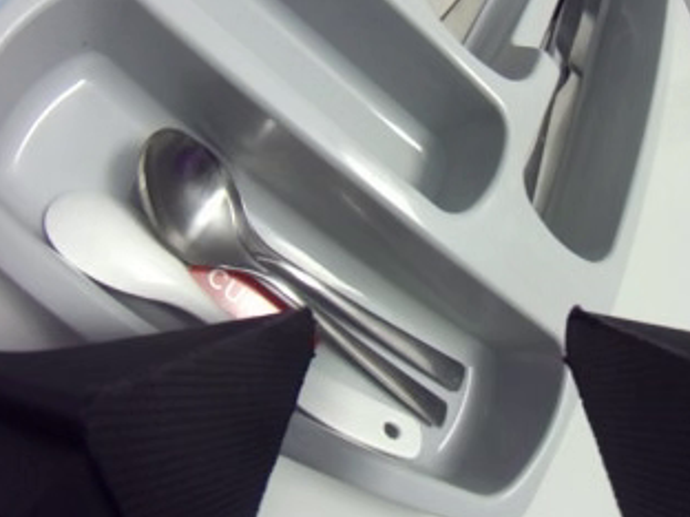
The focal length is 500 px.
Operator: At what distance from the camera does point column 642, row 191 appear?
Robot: 7.0 inches
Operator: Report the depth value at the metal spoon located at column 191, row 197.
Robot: 5.1 inches
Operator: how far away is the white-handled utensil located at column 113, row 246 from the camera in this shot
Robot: 4.6 inches
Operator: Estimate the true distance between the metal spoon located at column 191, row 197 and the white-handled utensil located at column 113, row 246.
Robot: 1.0 inches
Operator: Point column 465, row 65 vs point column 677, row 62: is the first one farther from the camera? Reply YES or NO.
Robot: NO
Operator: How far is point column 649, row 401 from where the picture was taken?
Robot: 2.7 inches
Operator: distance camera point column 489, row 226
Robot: 5.6 inches
